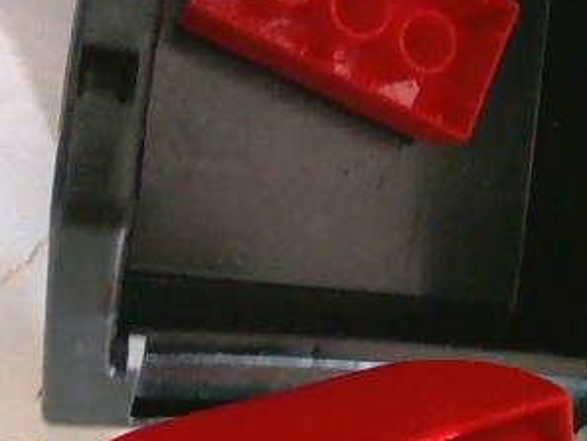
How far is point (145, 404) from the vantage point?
13.8 cm

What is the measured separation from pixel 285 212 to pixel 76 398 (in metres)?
0.066

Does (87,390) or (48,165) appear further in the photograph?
(48,165)

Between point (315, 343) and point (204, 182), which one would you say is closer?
point (315, 343)

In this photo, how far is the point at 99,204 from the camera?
0.303ft

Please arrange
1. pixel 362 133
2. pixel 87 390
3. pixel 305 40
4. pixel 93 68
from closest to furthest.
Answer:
pixel 93 68 → pixel 87 390 → pixel 305 40 → pixel 362 133

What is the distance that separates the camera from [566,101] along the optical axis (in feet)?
0.594

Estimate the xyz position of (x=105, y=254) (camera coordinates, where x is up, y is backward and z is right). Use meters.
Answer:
(-0.004, -0.098, -0.024)

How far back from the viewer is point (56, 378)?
123mm

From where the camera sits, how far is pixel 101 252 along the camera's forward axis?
0.098 metres

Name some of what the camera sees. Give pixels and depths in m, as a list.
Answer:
- black plastic bin (97, 131): 0.091 m

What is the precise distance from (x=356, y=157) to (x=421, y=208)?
0.020 m

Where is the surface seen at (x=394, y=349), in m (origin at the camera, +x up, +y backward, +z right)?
(-0.023, -0.140, 0.018)

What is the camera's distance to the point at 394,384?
96 mm

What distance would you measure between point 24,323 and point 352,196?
3.04 inches

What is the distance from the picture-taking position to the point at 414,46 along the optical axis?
161 mm

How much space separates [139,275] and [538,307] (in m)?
0.093

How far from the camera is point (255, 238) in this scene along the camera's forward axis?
0.572 ft
